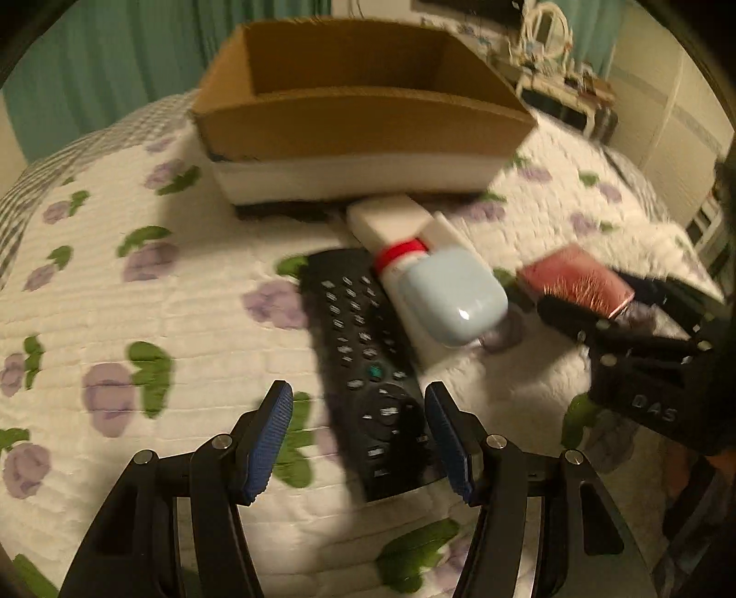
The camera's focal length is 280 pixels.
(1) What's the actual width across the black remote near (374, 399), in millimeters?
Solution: 46 millimeters.
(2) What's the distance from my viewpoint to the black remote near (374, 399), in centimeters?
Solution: 13 centimeters.
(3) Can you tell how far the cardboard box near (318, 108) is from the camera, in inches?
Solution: 5 inches.
